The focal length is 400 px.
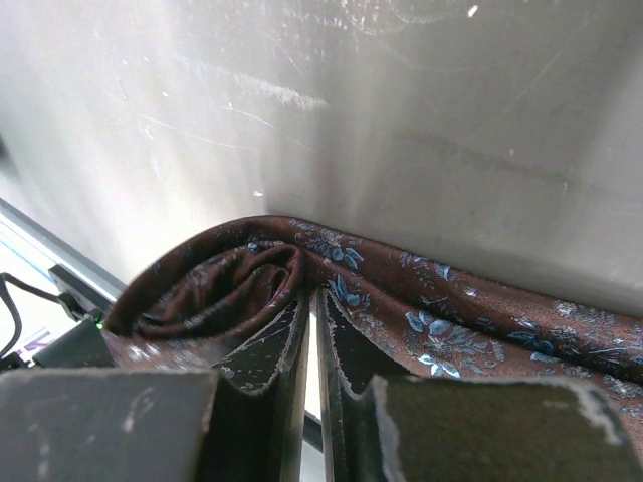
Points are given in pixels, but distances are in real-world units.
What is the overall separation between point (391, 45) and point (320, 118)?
2.9cm

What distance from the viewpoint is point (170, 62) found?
136mm

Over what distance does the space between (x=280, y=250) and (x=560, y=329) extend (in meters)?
0.087

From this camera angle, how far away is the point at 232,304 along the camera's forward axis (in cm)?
13.1

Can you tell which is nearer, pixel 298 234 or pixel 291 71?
pixel 291 71

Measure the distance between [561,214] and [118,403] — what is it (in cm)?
9.3

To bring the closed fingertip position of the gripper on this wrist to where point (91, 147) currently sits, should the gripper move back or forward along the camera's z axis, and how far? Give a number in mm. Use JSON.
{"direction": "forward", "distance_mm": 57}

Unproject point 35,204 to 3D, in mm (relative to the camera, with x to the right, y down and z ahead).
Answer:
(-237, -33, 323)

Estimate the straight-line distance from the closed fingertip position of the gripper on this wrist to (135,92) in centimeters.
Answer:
10.9

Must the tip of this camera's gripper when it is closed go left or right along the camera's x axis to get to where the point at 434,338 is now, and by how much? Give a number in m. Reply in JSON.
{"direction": "right", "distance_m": 0.039}

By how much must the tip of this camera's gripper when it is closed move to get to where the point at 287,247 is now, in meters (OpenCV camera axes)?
(-0.008, -0.019, -0.010)

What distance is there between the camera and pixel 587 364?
0.322 ft

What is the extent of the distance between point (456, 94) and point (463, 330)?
6.6cm

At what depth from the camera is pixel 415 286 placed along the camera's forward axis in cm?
11.9

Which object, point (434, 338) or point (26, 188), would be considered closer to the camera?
point (434, 338)

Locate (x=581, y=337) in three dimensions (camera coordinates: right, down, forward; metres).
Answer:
(0.064, 0.023, 0.095)

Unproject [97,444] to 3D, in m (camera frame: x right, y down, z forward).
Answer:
(-0.017, 0.015, 0.030)

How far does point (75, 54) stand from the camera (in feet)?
0.550

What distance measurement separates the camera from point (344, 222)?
0.130 metres

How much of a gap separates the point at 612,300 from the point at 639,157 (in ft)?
0.118

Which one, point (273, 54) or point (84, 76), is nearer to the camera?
point (273, 54)

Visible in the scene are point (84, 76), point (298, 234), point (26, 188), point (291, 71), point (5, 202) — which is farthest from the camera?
point (5, 202)

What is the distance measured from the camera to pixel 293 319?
0.110 metres

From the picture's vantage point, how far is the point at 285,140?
0.125 meters

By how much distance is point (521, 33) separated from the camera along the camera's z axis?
0.246 ft

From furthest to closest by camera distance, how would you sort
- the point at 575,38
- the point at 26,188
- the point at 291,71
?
the point at 26,188
the point at 291,71
the point at 575,38

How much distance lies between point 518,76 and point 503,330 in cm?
6.5
